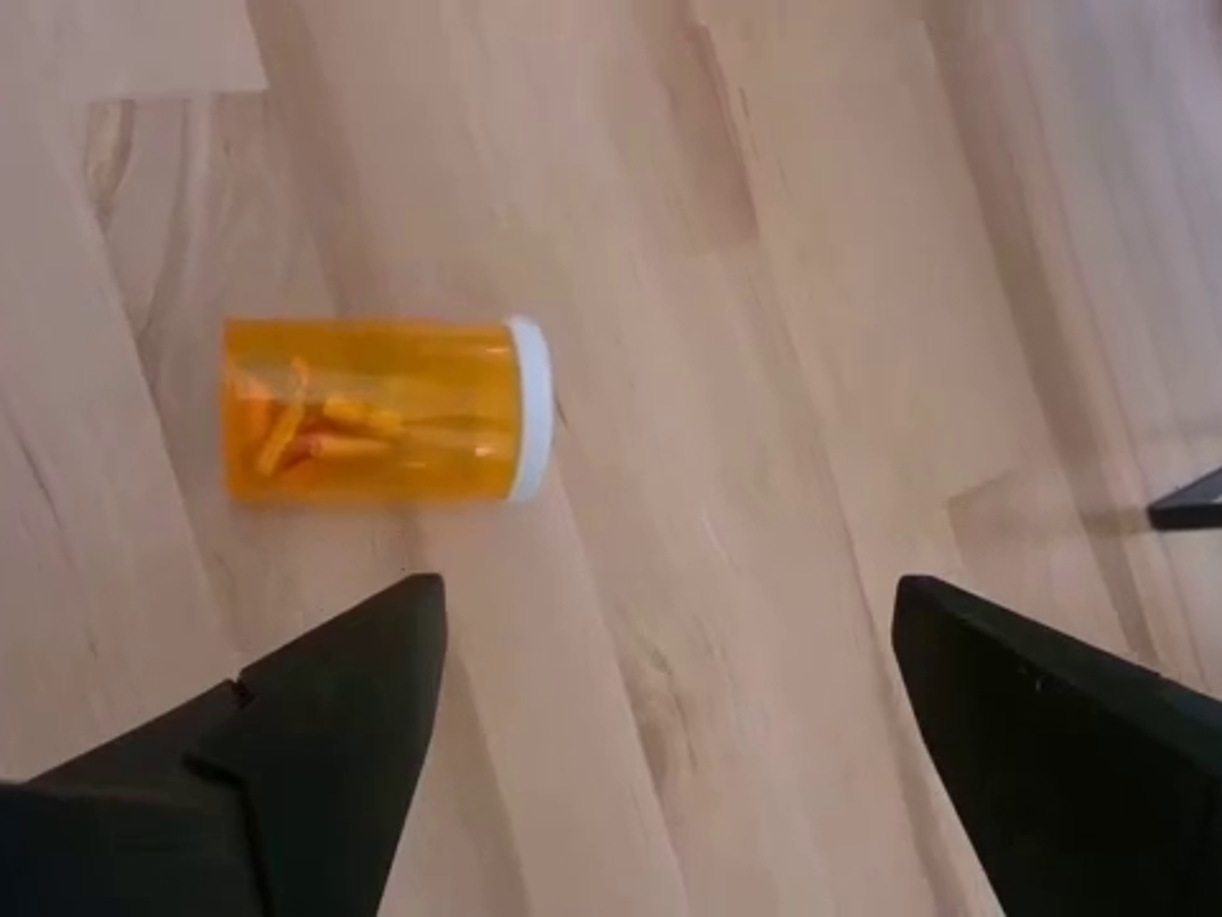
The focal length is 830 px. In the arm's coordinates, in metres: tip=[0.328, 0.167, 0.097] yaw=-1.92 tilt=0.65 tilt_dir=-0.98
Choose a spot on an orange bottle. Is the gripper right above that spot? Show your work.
Orange bottle: at (385, 411)
Spot straight below the gripper: (465, 595)
Error right in the image ≈ -0.026 m
Error up in the image ≈ 0.039 m
Image right, in the arm's axes = (cos(yaw), sin(yaw)) = (cos(-1.92), sin(-1.92)) = (-0.342, -0.940)
Image up, in the arm's axes = (-sin(yaw), cos(yaw)) = (0.940, -0.342)
Move = error right × image right + error up × image up = -0.026 × (-0.342, -0.940) + 0.039 × (0.940, -0.342) = (0.046, 0.011) m
Target = tip + move = (0.328, 0.167) + (0.046, 0.011) = (0.374, 0.178) m
Length of the move = √(0.046² + 0.011²) = 0.047 m
Lined up (within 0.02 m)? 0.047 ≥ 0.02, so no
